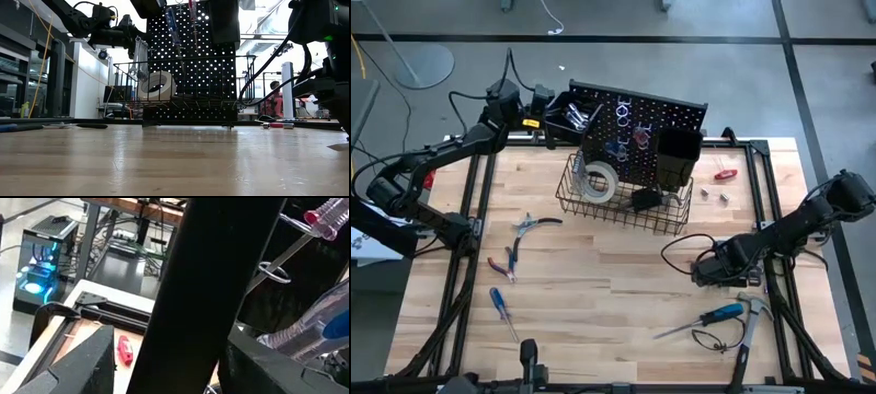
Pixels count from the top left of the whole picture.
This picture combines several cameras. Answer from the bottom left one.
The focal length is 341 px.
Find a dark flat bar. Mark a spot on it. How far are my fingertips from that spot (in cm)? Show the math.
Where the fingertips would meet: at (168, 343), depth: about 11.0 cm
Dark flat bar: at (219, 261), depth: about 8.2 cm
Ahead = object depth - fingertip depth = 8.2 - 11.0 = -2.8 cm
Right of the fingertips: about 1.0 cm
Down from the fingertips: about -2.4 cm
Straight-line distance = sqrt(ahead^2 + right^2 + down^2) = sqrt((-2.8)^2 + 1.0^2 + (-2.4)^2) = 3.8 cm
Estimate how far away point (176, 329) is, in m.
0.089
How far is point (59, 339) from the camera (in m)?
0.587
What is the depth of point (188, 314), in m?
0.087
